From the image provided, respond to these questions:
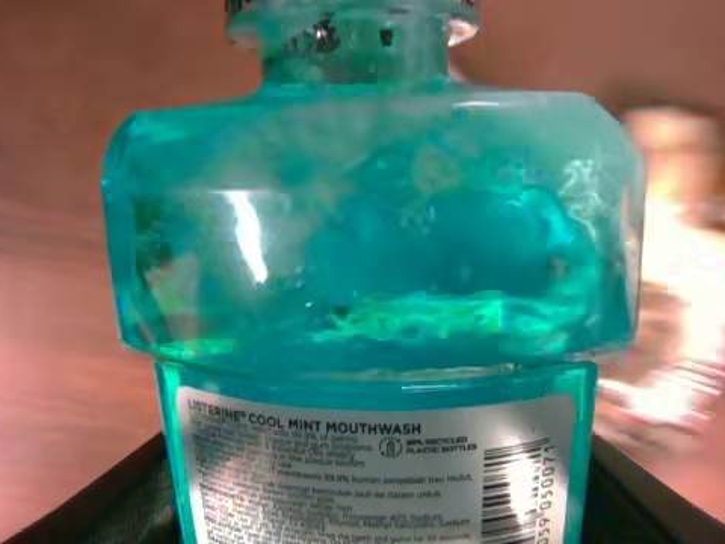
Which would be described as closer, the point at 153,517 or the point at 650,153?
the point at 153,517

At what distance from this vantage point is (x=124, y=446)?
12.75 inches

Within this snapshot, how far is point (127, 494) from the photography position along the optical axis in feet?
0.231

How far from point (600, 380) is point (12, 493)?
1.377ft

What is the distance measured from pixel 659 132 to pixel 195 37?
30.9 centimetres

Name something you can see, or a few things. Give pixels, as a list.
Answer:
- mouthwash bottle [376,287]
- barcode [521,491]

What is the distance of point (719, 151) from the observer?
0.348 meters

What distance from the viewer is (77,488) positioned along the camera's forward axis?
32.6 cm

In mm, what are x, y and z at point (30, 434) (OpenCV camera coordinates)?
(-208, 102, 311)

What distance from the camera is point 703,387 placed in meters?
0.399

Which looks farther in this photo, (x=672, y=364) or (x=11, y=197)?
(x=672, y=364)

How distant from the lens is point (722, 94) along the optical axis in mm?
337

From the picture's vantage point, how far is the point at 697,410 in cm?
40.4

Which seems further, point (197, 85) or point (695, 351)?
point (695, 351)

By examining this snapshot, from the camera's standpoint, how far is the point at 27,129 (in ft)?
0.887

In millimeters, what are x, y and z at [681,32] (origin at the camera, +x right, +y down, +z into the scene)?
(216, -162, 322)

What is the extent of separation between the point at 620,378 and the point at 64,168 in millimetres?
411

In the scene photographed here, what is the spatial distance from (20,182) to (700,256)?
1.509ft
